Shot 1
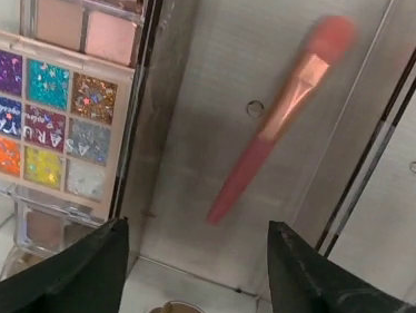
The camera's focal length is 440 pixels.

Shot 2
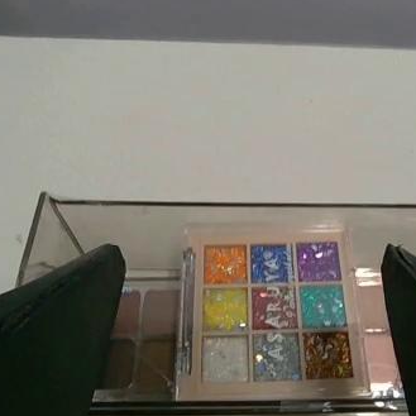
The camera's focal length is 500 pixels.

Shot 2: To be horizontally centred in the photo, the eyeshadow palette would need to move left.
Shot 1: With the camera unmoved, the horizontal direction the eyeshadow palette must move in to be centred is right.
